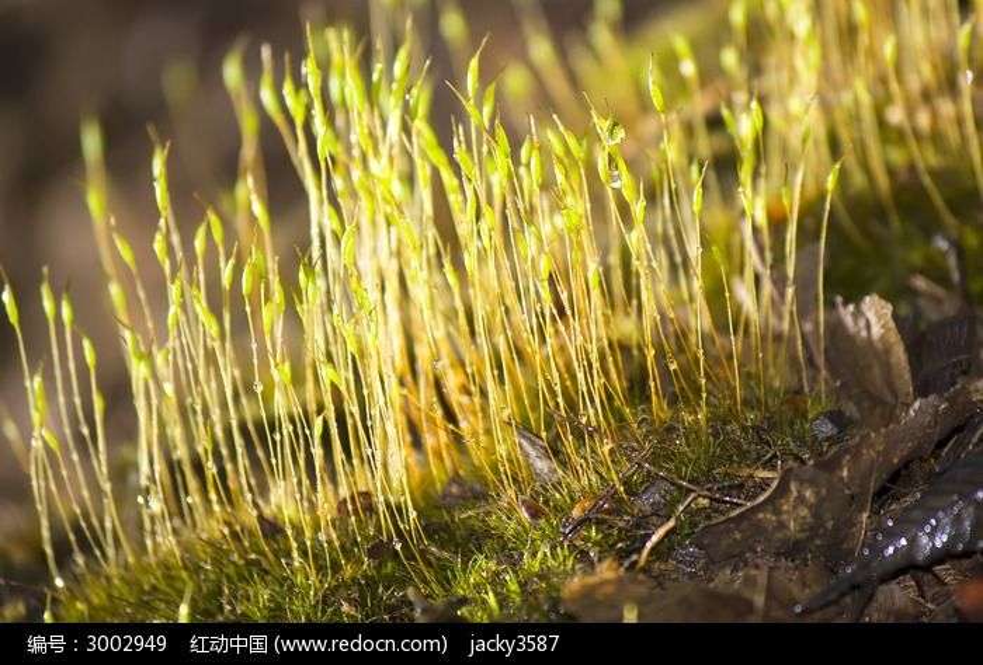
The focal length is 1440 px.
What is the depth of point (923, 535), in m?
0.11
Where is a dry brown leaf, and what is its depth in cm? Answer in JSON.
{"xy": [834, 490], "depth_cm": 11.3}
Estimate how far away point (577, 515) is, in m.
0.12
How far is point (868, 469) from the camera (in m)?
0.11
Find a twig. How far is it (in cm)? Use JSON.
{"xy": [697, 488], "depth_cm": 11.7}
